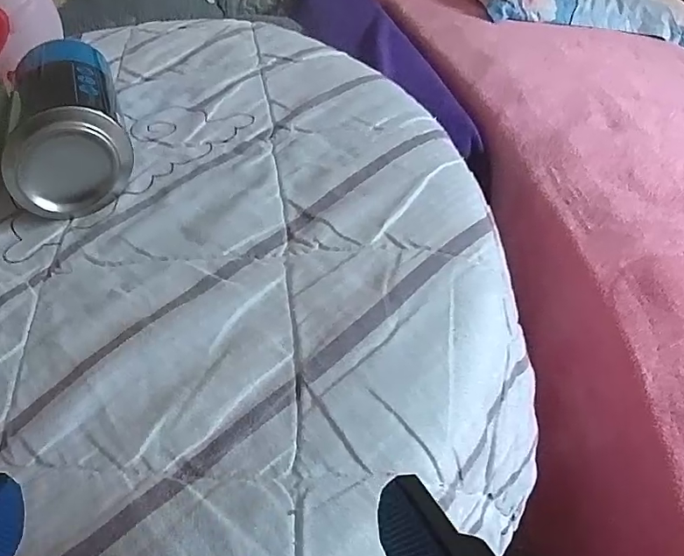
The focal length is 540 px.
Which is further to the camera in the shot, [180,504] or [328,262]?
[328,262]

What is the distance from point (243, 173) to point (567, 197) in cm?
38.9

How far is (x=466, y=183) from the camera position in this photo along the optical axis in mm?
281

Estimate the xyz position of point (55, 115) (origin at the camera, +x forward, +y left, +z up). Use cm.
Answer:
(21.5, 12.5, 7.9)

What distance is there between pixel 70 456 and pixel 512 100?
25.92 inches

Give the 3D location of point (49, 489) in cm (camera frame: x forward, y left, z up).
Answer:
(14.7, 9.3, -6.9)

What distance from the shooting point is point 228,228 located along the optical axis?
23.9 centimetres

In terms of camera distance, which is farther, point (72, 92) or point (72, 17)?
point (72, 17)

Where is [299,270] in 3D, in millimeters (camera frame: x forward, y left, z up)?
(222, 17, 3)

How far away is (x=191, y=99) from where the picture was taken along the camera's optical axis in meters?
0.329

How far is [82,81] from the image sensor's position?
0.241m

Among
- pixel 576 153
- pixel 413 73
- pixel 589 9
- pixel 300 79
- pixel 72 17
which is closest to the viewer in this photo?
pixel 300 79

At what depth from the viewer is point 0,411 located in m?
0.167

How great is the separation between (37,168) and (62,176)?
0.013m

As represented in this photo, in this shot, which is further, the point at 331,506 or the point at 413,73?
the point at 413,73

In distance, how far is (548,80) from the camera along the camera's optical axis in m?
0.702

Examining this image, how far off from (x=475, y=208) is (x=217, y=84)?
19.1cm

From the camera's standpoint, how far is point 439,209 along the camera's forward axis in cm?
25.6

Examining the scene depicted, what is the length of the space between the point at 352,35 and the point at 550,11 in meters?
0.419

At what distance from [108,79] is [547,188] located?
0.437 meters

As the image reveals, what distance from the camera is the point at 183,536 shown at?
0.142m

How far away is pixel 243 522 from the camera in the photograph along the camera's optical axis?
0.484ft

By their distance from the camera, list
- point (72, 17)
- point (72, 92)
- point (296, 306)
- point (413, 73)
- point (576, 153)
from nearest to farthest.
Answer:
point (296, 306)
point (72, 92)
point (576, 153)
point (413, 73)
point (72, 17)
